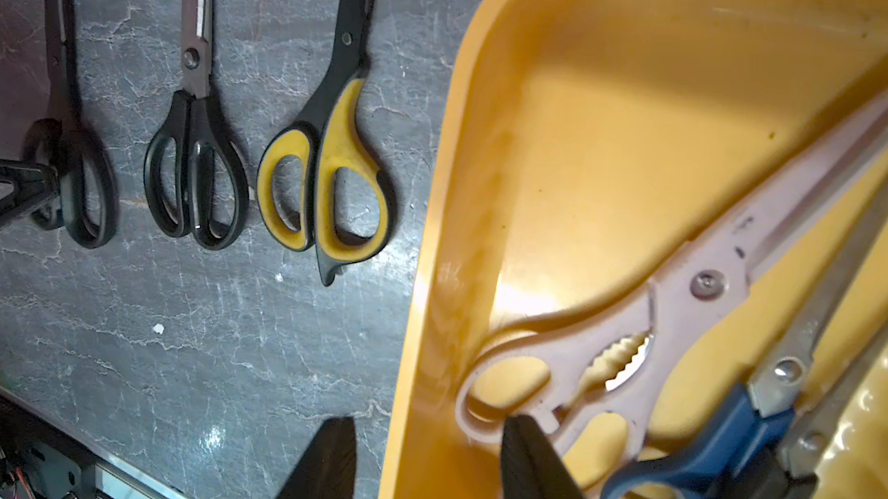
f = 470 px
Query: How far do I need to slide sideways to line up with the dark-blue-handled scissors at pixel 755,415?
Result: Right: 12.1 centimetres.
Query: Tool tip moves 20 centimetres along its heading. Still short of the shallow yellow plastic box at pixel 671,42 afterwards? Return a boolean.
Result: False
Query: Sideways adjustment for the shallow yellow plastic box?
Result: Right: 8.4 centimetres.
Query: What direction, left or right, puts the gripper in line with the small black scissors at pixel 61,145?
Result: Left.
Query: Looking at the wrist feed, should the fingers be moved up or down to point at the shallow yellow plastic box?
Result: Up.
